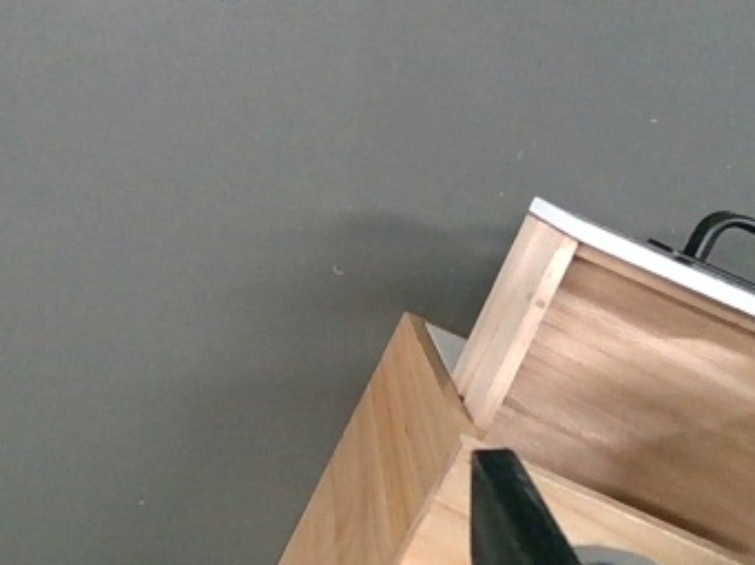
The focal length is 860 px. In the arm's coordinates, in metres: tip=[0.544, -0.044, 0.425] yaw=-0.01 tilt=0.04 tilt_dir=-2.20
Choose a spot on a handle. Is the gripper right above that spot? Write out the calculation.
Handle: at (707, 231)
Where the gripper would land: (280, 197)
Offset right in the image: about 0.231 m
Offset up in the image: about -0.004 m
Image right, in the arm's axes = (cos(yaw), sin(yaw)) = (cos(-0.01), sin(-0.01)) = (1.000, -0.010)
Image up, in the arm's axes = (-sin(yaw), cos(yaw)) = (0.010, 1.000)
Move = offset right * image right + offset up * image up = 0.231 * (1.000, -0.010) + (-0.004) * (0.010, 1.000) = (0.231, -0.006) m
Goal = tip + move = (0.544, -0.044) + (0.231, -0.006) = (0.775, -0.050) m
Length of the move = sqrt(0.231^2 + (-0.006)^2) = 0.231 m
Lined up (within 0.02 m)? 0.231 >= 0.02, so no
